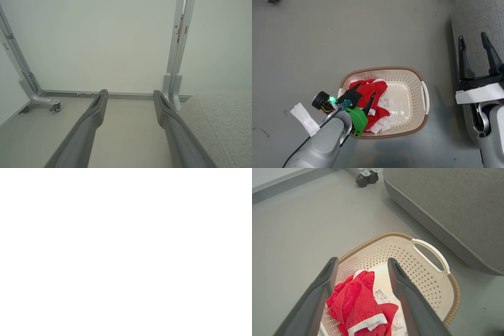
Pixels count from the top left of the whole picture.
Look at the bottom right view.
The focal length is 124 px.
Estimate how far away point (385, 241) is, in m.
0.33
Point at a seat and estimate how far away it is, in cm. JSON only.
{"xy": [450, 200], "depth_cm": 33.0}
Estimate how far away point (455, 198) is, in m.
0.32
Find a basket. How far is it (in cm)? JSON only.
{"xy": [454, 293], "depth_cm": 25.9}
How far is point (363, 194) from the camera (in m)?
0.61
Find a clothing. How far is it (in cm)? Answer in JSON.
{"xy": [356, 304], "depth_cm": 27.8}
